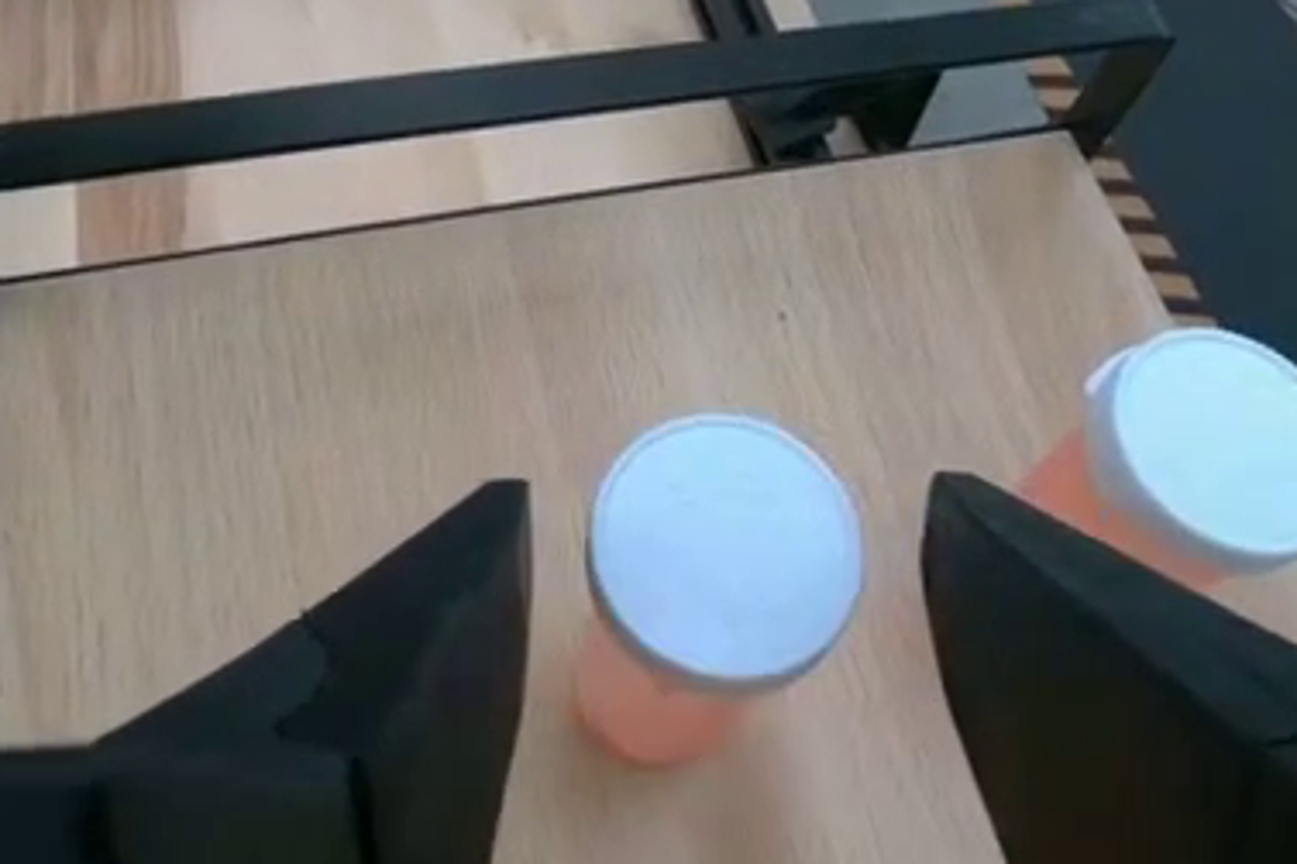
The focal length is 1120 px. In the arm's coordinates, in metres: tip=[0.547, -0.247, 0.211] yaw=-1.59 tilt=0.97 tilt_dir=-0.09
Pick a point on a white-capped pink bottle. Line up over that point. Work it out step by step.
White-capped pink bottle: at (717, 590)
Where the gripper would land: (732, 523)
Gap right in the image: about -0.003 m
Gap up in the image: about -0.009 m
Image right, in the arm's axes = (cos(yaw), sin(yaw)) = (cos(-1.59), sin(-1.59)) = (-0.019, -1.000)
Image up, in the arm's axes = (-sin(yaw), cos(yaw)) = (1.000, -0.019)
Move = gap right * image right + gap up * image up = -0.003 * (-0.019, -1.000) + (-0.009) * (1.000, -0.019) = (-0.009, 0.003) m
New position = tip + move = (0.547, -0.247) + (-0.009, 0.003) = (0.538, -0.244) m
Distance to move = sqrt((-0.009)^2 + 0.003^2) = 0.009 m
Lined up before moving (within 0.02 m)? 0.009 < 0.02, so yes
